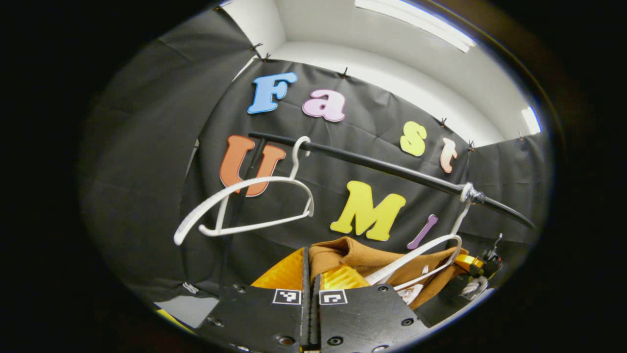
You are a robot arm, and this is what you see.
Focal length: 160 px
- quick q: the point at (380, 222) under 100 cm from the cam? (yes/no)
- Yes.
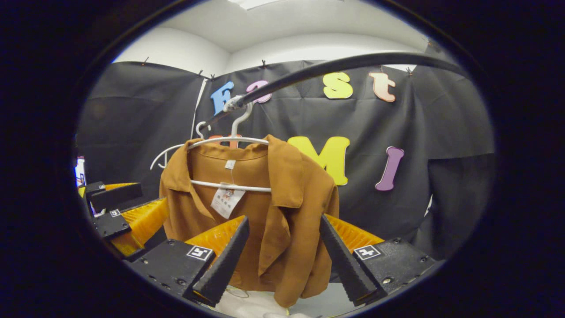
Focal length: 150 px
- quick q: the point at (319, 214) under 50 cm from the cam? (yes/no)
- Yes.
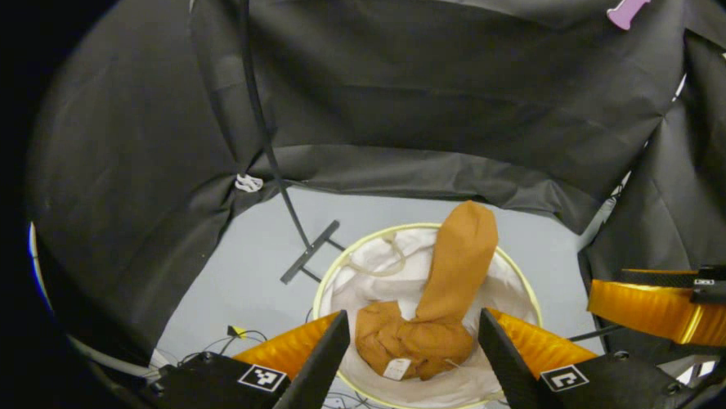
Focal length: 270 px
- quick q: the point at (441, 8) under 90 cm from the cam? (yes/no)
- Yes.
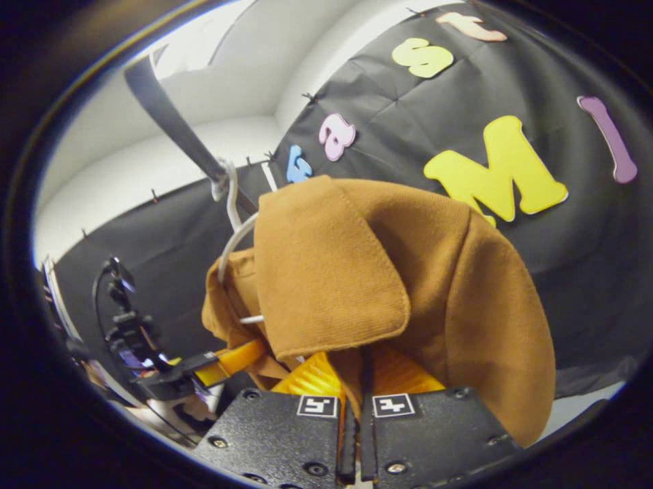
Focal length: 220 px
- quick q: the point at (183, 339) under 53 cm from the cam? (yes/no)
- No.
